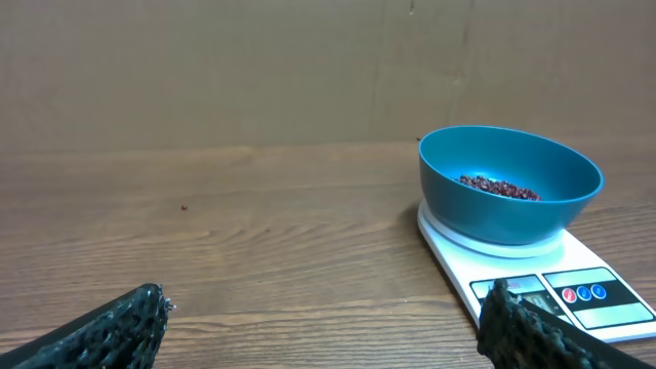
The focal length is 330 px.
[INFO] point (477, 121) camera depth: 633 millimeters.
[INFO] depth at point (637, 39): 587 millimeters.
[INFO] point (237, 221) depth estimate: 405 millimeters.
